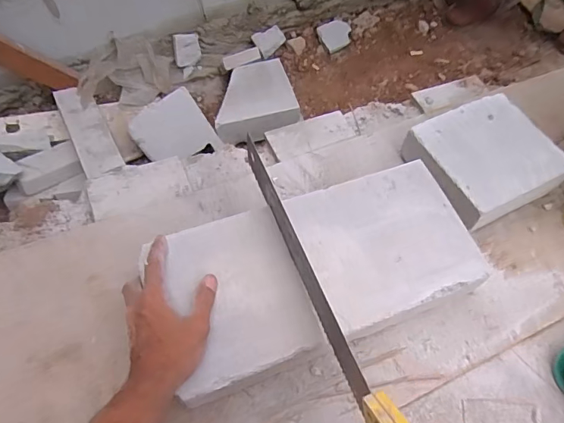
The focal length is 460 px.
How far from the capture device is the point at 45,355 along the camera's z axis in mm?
557

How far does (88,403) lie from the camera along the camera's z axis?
1.764 ft

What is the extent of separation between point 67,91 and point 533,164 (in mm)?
899

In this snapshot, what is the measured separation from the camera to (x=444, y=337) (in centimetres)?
59.8

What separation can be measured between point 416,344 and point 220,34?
0.842 metres

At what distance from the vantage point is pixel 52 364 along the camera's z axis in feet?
1.813

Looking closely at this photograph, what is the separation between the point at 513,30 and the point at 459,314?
819 mm

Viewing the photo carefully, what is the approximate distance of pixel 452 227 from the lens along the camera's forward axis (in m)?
0.596

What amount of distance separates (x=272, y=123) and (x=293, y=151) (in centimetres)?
23.6

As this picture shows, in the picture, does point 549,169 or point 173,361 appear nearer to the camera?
point 173,361

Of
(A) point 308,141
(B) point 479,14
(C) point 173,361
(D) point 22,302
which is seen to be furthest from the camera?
(B) point 479,14

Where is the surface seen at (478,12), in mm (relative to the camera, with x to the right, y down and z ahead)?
(485, -491, 1104)

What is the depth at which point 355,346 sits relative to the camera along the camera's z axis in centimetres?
59.3

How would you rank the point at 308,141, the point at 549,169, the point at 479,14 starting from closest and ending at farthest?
the point at 549,169 < the point at 308,141 < the point at 479,14

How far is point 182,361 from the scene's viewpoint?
46.5 centimetres

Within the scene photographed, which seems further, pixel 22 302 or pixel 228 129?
pixel 228 129

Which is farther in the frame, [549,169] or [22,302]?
[549,169]

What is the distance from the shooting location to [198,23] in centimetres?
105.7

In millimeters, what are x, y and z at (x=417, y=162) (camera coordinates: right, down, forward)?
(193, -70, 643)

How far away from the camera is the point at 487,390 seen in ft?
1.888

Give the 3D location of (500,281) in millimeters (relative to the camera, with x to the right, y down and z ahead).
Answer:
(312, 100, 639)

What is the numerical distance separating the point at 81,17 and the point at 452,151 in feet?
2.573

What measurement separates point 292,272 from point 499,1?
105.8cm
